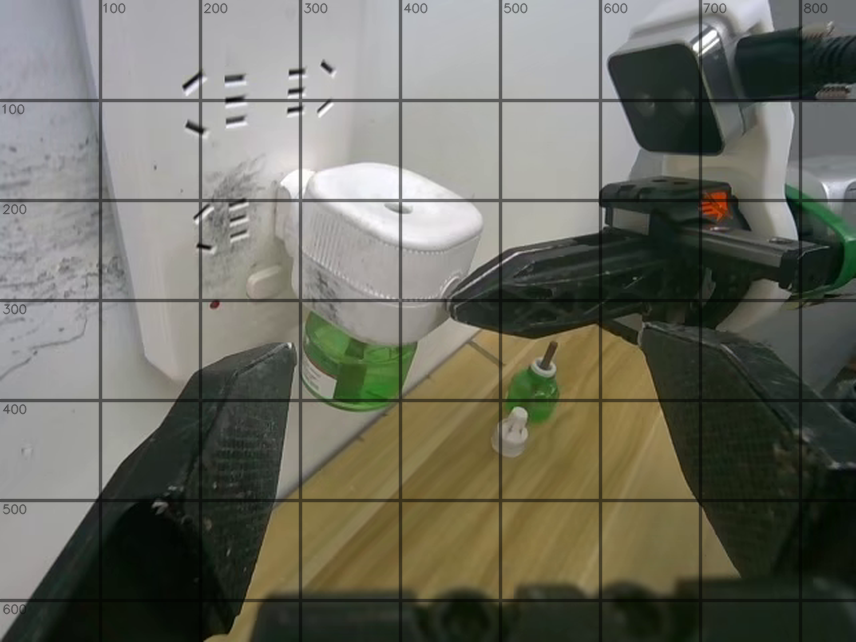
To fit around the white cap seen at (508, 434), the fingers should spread 28 mm.
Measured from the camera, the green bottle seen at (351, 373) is 176 mm away.
